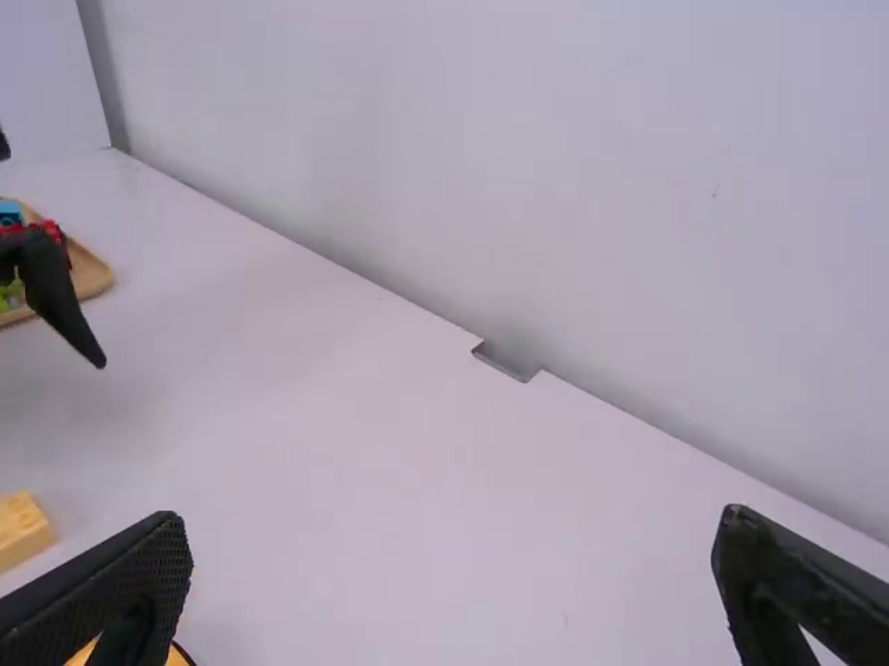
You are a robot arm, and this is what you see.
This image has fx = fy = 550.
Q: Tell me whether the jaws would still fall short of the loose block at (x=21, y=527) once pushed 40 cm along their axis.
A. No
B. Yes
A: A. No
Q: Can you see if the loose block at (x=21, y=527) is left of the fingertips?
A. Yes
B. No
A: A. Yes
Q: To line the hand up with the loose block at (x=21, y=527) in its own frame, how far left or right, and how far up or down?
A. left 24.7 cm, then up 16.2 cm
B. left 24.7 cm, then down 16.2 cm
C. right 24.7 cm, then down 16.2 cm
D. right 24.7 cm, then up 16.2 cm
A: B. left 24.7 cm, then down 16.2 cm
